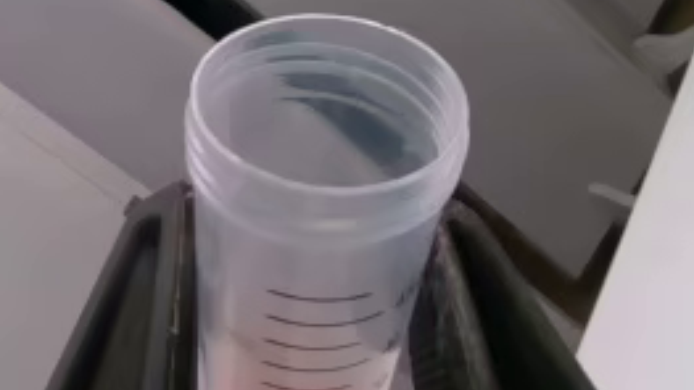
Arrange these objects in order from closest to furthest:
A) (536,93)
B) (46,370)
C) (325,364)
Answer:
(325,364)
(46,370)
(536,93)

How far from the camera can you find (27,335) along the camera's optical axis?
88.8 centimetres

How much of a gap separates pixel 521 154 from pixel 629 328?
1.251 m

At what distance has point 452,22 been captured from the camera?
1626 mm

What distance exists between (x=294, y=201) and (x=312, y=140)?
2.2cm

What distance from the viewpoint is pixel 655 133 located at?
1.783 m

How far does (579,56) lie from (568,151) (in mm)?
183

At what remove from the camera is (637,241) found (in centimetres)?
47.9

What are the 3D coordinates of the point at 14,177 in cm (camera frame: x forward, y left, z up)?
(80.2, 32.6, 1.8)

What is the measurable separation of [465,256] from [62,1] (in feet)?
3.237

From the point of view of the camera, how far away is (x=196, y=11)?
58.77 inches

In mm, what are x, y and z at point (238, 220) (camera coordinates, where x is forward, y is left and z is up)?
(101, 13, -3)

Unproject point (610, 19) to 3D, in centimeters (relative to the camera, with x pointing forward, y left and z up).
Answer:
(191.6, -54.0, 36.4)

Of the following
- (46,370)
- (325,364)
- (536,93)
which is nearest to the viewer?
(325,364)

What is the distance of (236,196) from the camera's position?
0.099 metres

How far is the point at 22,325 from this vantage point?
88.2 cm

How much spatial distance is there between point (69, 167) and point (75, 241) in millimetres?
79

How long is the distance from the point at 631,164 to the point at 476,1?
0.448m

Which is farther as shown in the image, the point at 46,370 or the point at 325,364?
the point at 46,370

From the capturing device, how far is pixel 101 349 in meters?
0.090

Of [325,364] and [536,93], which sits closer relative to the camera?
[325,364]

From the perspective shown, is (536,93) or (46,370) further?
(536,93)

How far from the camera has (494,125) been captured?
165.0 cm
